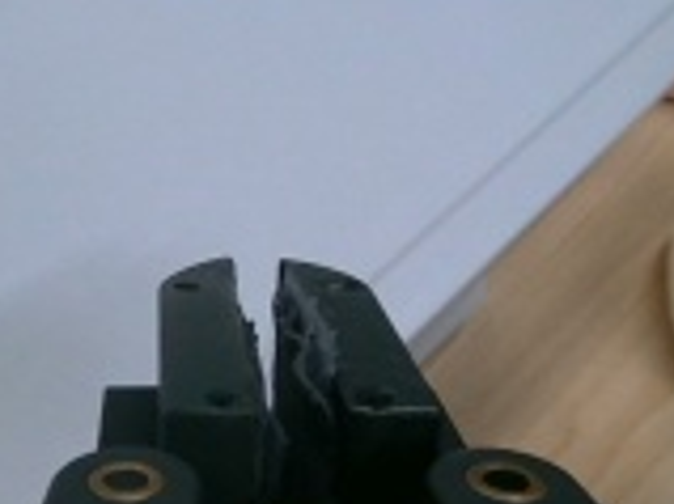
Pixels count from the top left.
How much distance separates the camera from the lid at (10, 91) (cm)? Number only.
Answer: 13.7
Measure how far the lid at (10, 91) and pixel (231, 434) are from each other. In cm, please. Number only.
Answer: 8.4
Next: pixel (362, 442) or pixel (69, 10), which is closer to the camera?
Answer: pixel (362, 442)
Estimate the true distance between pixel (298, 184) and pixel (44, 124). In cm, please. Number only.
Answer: 4.0
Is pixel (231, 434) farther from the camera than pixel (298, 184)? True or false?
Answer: false
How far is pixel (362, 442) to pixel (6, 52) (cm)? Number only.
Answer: 9.4
